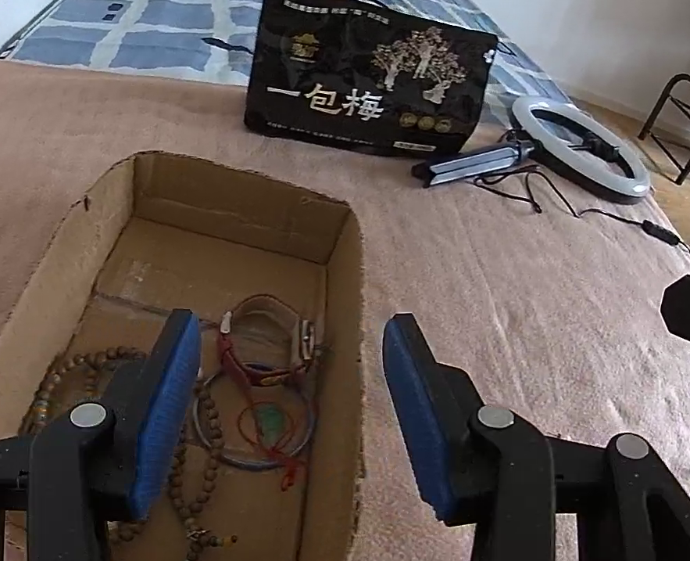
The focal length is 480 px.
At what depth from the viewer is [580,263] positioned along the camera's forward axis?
47.0cm

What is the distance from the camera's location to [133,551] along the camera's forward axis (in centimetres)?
19.6

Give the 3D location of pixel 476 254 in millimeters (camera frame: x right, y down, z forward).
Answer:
(121, -21, 432)

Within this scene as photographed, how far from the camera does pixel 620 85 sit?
1.84m

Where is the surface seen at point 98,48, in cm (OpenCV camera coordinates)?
(-31.6, -29.2, 51.1)

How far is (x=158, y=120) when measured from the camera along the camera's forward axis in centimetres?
42.4

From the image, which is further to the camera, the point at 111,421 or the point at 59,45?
the point at 59,45

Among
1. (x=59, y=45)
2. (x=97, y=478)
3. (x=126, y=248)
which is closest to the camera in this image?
(x=97, y=478)

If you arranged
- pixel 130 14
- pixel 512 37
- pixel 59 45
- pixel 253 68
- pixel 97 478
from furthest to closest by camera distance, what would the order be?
pixel 512 37
pixel 130 14
pixel 59 45
pixel 253 68
pixel 97 478

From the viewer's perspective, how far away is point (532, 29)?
5.253ft

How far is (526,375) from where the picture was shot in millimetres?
354

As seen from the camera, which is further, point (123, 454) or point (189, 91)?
point (189, 91)

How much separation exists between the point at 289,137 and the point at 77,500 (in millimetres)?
444

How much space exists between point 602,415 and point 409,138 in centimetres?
32.4

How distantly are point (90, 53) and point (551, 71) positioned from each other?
6.028ft

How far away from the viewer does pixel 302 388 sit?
29.0 cm

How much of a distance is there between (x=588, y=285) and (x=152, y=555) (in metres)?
0.44

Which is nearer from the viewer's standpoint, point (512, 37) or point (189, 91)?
point (189, 91)

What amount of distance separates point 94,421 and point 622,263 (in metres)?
0.56

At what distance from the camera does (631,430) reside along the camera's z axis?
0.34m

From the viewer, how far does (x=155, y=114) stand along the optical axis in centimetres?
42.8

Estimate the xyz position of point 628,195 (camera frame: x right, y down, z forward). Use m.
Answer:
(0.397, -0.100, 0.579)
